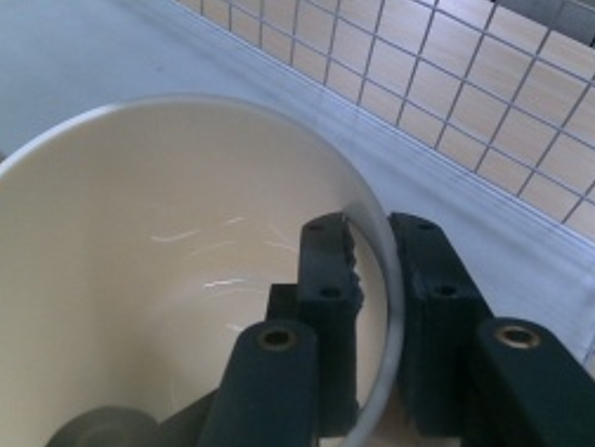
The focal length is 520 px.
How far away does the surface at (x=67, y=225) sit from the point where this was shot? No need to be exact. The surface at (x=67, y=225) sits about 0.14 meters away.
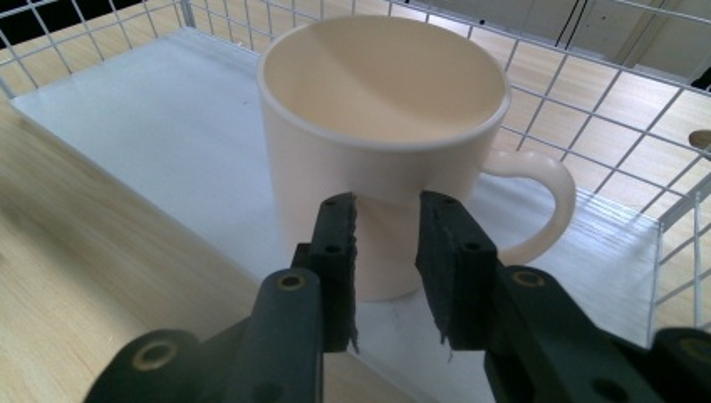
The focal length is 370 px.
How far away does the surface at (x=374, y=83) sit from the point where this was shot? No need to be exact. The surface at (x=374, y=83) sits about 0.17 meters away.
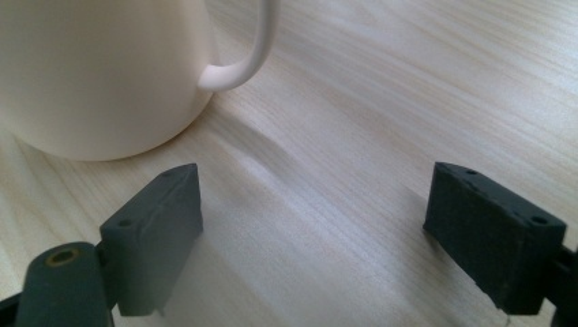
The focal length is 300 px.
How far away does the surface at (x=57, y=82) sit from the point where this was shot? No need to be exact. The surface at (x=57, y=82) sits about 0.08 meters away.
